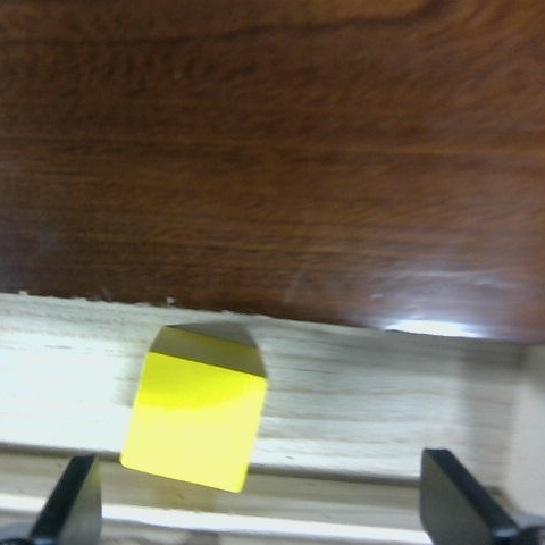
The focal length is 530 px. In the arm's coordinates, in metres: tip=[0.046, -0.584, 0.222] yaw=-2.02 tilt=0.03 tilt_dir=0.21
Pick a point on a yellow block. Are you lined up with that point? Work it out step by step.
Yellow block: pixel (201, 396)
Spot straight below the gripper: (248, 405)
Gap right in the picture ≈ -0.020 m
Gap up in the picture ≈ 0.004 m
Picture right, in the arm's axes = (cos(yaw), sin(yaw)) = (cos(-2.02), sin(-2.02)) = (-0.434, -0.901)
Picture up, in the arm's axes = (-sin(yaw), cos(yaw)) = (0.901, -0.434)
Move = gap right × picture right + gap up × picture up = -0.020 × (-0.434, -0.901) + 0.004 × (0.901, -0.434) = (0.012, 0.016) m
Goal = tip + move = (0.046, -0.584) + (0.012, 0.016) = (0.058, -0.568) m
Length of the move = √(0.012² + 0.016²) = 0.02000 m
Lined up (within 0.02 m)? 0.02000 ≥ 0.02, so no
